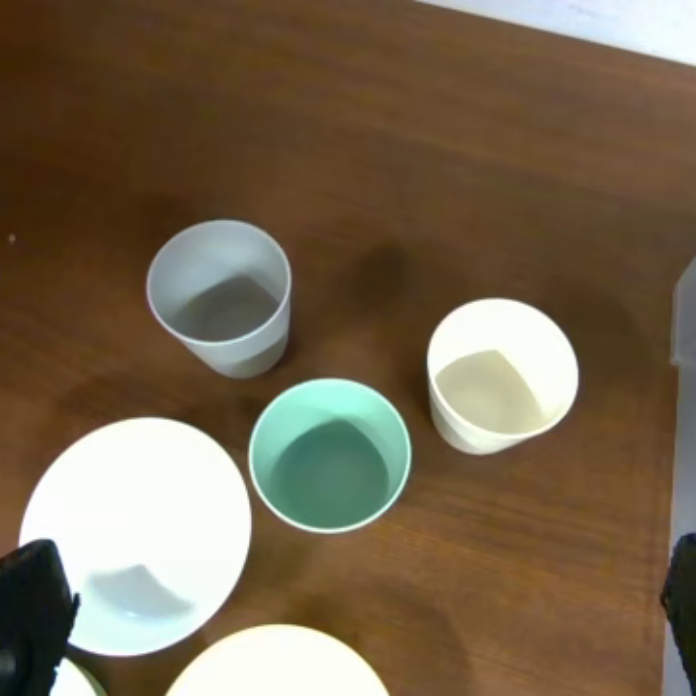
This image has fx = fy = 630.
| end effector lateral offset to the white bowl located at 138,503 | 14.1 cm left |
| lateral correction for the green cup | 2.6 cm left |
| the green cup depth | 38.0 cm |
| forward gap from the fingertips along the tool axis to the white bowl located at 138,503 | 22.3 cm |
